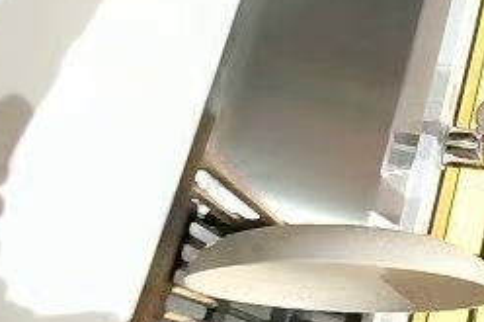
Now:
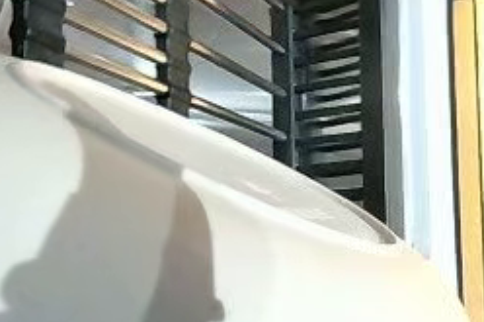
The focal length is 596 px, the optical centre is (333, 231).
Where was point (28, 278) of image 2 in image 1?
out of view
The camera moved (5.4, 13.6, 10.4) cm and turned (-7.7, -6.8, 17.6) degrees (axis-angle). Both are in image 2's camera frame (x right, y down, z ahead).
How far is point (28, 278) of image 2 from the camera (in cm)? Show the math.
Match in image 1: out of view, so can't triangulate
Depth by eye: about 8.2 cm
